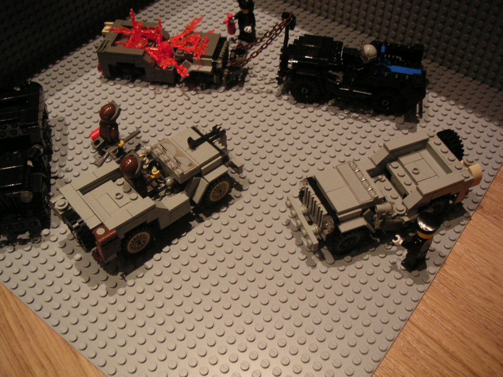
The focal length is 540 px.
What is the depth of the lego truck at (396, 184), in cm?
35.6
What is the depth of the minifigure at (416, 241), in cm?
32.7
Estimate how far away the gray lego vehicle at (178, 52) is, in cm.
45.3
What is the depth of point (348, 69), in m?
0.402
